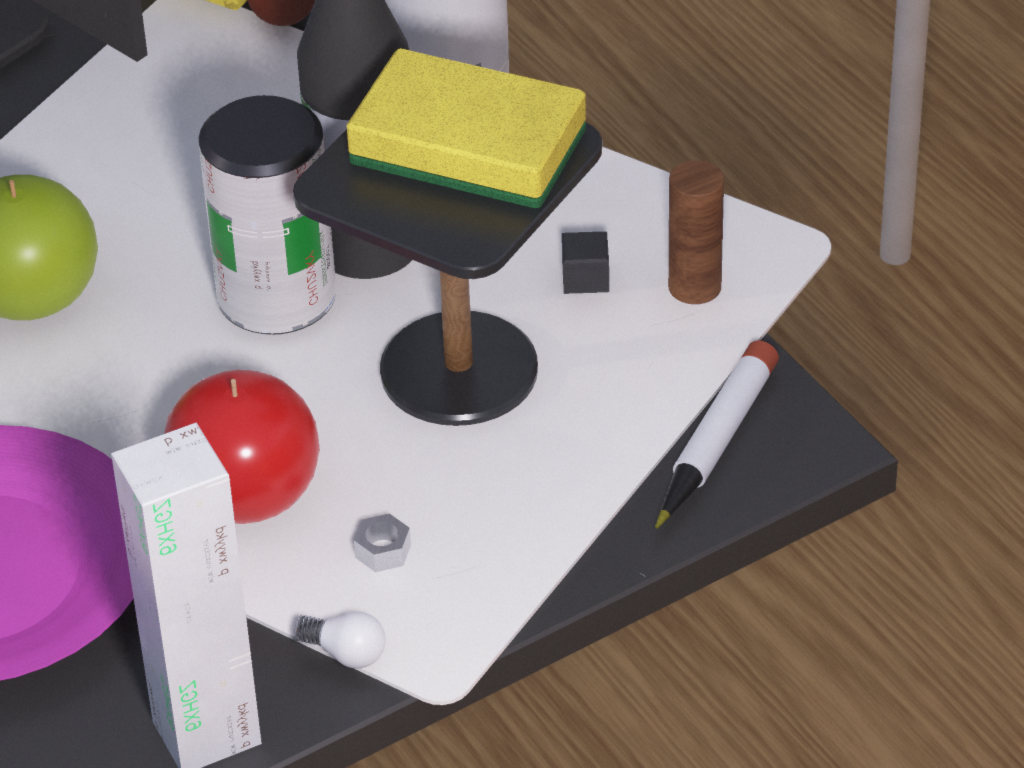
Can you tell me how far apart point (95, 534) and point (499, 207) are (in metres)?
0.269

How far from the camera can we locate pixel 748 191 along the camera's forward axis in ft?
10.354

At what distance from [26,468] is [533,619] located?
0.284 m

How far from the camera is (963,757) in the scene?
2.667 m

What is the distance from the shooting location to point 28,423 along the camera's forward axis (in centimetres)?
181.3

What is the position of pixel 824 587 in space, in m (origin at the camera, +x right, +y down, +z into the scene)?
(0.258, 0.168, 2.799)

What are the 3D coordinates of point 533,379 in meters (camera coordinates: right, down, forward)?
(0.012, -0.002, 1.818)

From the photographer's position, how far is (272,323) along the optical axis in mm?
1846

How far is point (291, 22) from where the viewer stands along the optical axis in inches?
80.20

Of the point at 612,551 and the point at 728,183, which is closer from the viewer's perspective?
the point at 612,551

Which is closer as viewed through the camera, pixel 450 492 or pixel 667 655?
pixel 450 492

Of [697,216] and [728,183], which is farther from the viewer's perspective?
[728,183]

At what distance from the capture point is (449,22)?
1.896 metres

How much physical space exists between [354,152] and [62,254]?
0.199 meters

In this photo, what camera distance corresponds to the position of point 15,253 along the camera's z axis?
1817 mm

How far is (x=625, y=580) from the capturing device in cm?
172.4

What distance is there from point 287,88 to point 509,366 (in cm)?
28.2
